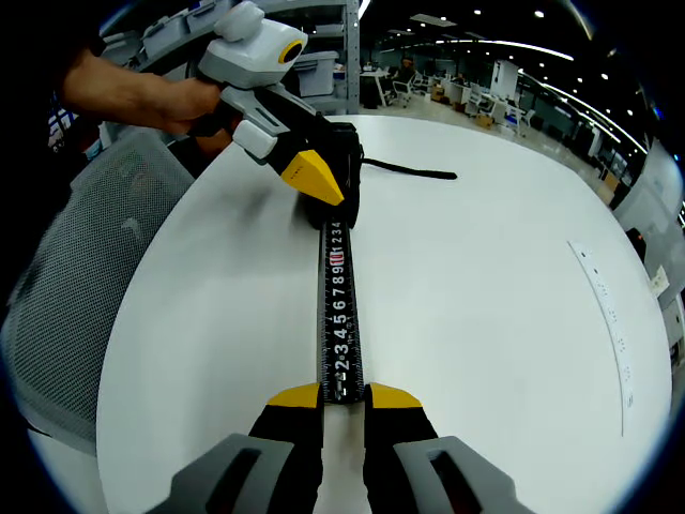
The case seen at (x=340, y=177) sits 18 cm from the camera.
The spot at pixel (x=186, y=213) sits 24 cm from the camera.
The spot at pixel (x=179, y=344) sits 14 cm from the camera.
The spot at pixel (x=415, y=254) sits 19 cm from the camera.
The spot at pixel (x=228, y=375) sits 13 cm from the camera.
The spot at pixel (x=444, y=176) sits 27 cm from the camera.
